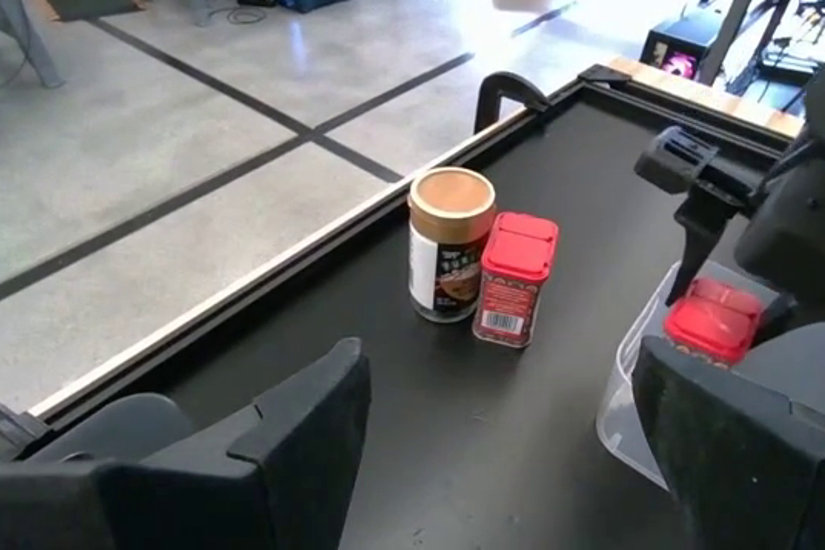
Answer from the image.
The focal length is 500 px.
**Question:** how far is the brown-topped jar seen at (x=450, y=240) in front of gripper along the direction its pointing
(in meters) Roughly is fine. Return JSON.
**Answer:** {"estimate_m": 0.26}

**Question:** Does the end effector need a leftward or rightward shift to align with the brown-topped jar seen at (x=450, y=240)? Return JSON.
**Answer:** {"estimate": "left"}

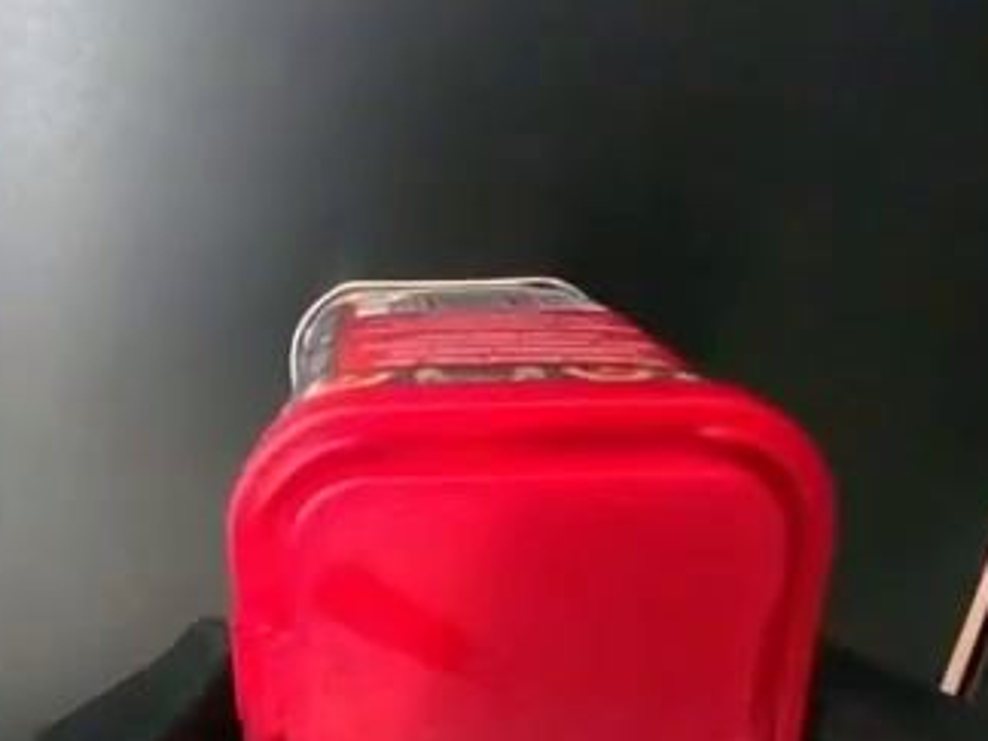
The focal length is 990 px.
**Question:** Does the end effector need a leftward or rightward shift to align with the red lid seen at (x=272, y=702)? Return JSON.
**Answer:** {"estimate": "left"}

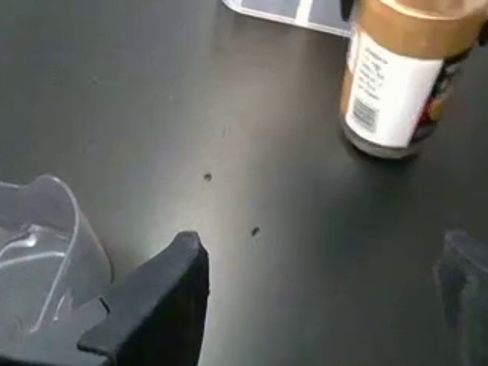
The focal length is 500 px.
**Question:** Does the end effector need a leftward or rightward shift to align with the brown-topped jar? Return JSON.
**Answer:** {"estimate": "right"}

